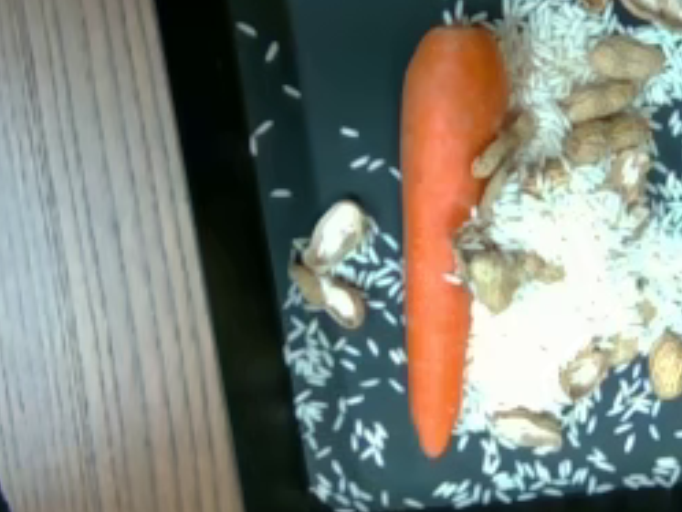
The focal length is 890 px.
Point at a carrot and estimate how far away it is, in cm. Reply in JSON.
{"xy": [458, 80], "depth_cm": 25.5}
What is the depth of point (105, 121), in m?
0.290
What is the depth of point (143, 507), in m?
0.312
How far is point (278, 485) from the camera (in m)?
0.300
